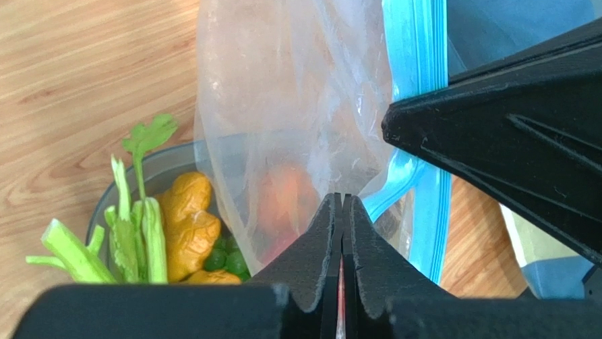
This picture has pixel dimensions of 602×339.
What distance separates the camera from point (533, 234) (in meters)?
0.47

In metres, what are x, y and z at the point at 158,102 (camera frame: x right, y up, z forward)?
(-0.132, 0.063, 0.422)

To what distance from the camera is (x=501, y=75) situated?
114mm

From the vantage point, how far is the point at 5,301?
359 millimetres

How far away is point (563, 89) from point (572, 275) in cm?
44.8

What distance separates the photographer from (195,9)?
17.69 inches

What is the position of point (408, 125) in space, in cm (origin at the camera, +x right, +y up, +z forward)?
(3.2, 1.3, 12.8)

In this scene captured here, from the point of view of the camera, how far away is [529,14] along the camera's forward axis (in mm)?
416

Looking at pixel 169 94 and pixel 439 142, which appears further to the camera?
pixel 169 94

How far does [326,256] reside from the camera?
3.65 inches

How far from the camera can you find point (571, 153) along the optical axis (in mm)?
110

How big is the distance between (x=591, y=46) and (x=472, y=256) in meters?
0.45

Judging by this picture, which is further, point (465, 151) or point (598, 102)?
point (465, 151)

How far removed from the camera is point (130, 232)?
30.2cm

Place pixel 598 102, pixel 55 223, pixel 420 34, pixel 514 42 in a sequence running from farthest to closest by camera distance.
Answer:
pixel 514 42 > pixel 55 223 > pixel 420 34 > pixel 598 102

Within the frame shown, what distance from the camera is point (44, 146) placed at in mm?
385

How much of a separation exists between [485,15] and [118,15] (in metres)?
0.36

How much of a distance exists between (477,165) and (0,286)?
14.77 inches

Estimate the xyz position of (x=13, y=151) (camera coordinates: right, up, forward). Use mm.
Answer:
(-232, 15, 377)

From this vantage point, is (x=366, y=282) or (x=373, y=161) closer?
(x=366, y=282)

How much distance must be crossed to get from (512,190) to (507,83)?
3.4 centimetres

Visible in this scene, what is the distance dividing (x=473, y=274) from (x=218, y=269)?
0.32m

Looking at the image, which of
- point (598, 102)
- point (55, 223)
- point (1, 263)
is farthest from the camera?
point (1, 263)
